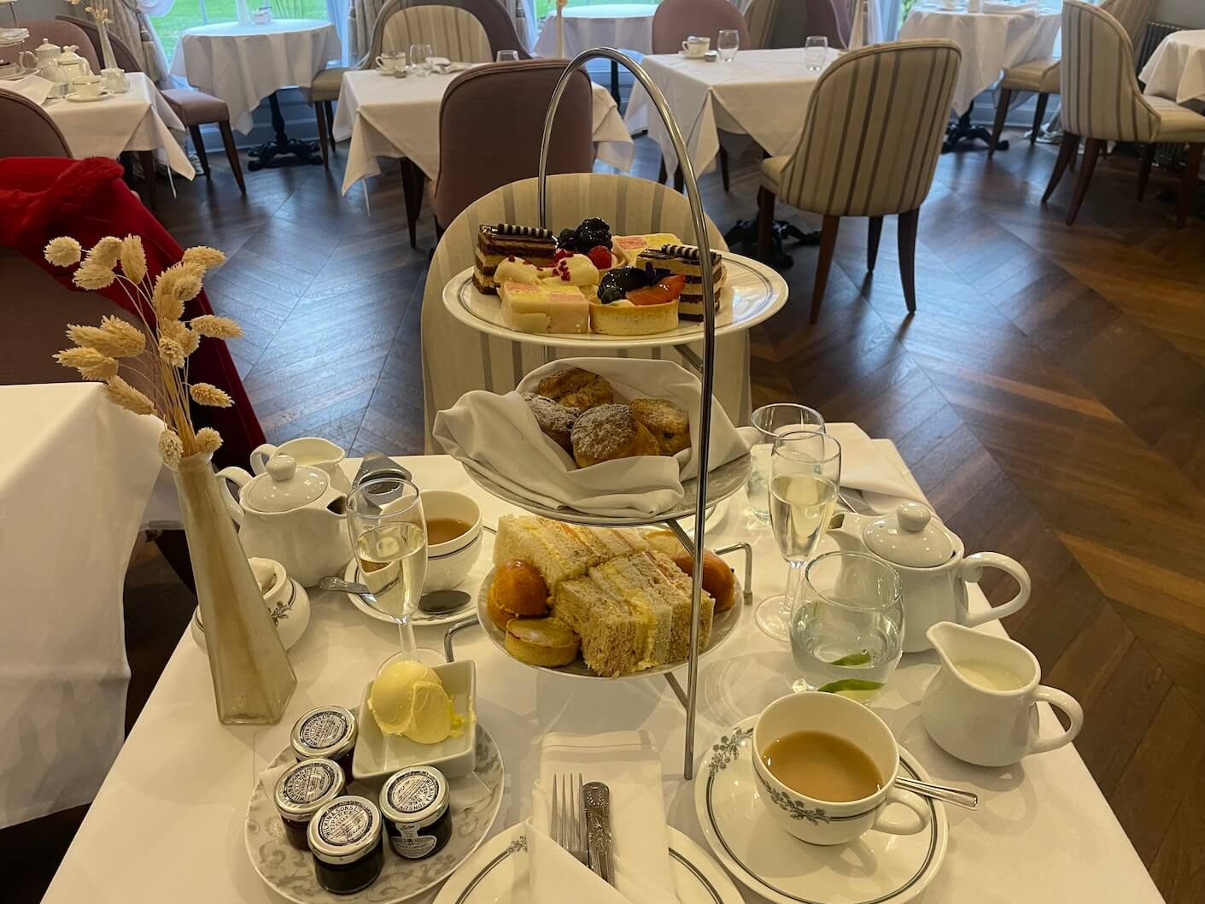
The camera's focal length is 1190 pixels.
Query: The top tier plate seen at (733, 316) is how far from the camera?
Result: 88.6 cm
Query: How far back from the lens is the spot at (204, 554)?
Result: 87.0 cm
Query: Could you estimate how far the vase with dried flowers seen at (182, 452) is from the camera?
Result: 83.9 cm
Query: distance from camera to the tall ceramic vase seen at (231, 605)?
Result: 89.2 cm
Query: How far is the spot at (886, 147) from me, looking through this camera?
Result: 267.2 cm
Query: Work out which of the table set with white cloth seen at (418, 122) and the folded white napkin seen at (554, 472) is closer to the camera.
Result: the folded white napkin
